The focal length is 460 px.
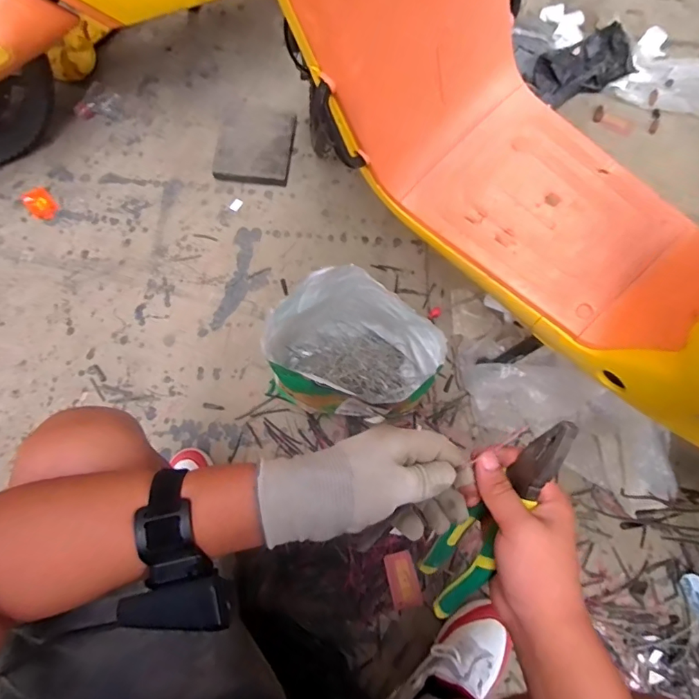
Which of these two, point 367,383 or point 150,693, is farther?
point 367,383

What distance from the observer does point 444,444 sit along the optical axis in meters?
0.358

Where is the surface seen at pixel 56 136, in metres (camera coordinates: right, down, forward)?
(-0.655, -0.475, 1.034)

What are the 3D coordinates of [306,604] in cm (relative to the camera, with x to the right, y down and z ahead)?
(-7.3, 43.7, 79.3)

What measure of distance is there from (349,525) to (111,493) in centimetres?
17.1

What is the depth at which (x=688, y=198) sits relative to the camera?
1.058m

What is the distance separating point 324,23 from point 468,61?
24.2 centimetres

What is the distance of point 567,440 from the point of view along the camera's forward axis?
327 mm

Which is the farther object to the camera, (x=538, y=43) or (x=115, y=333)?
(x=538, y=43)

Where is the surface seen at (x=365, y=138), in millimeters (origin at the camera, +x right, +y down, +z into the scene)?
(22, -295, 646)

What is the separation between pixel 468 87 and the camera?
679mm

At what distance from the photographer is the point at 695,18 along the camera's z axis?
1.239 m

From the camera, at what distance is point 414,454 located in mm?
355

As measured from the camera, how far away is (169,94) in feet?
3.620

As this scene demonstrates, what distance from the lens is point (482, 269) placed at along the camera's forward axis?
704 millimetres

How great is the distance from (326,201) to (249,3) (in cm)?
59.6

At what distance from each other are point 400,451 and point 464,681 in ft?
1.701

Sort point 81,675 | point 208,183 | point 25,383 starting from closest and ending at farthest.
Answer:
point 81,675, point 25,383, point 208,183

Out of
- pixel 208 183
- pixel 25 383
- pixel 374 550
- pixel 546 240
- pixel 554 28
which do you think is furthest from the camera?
pixel 554 28

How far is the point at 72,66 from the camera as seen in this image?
3.477ft

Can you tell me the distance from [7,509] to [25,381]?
72.7 cm

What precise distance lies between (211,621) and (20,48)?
100.7 centimetres

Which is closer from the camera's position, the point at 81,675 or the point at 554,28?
the point at 81,675
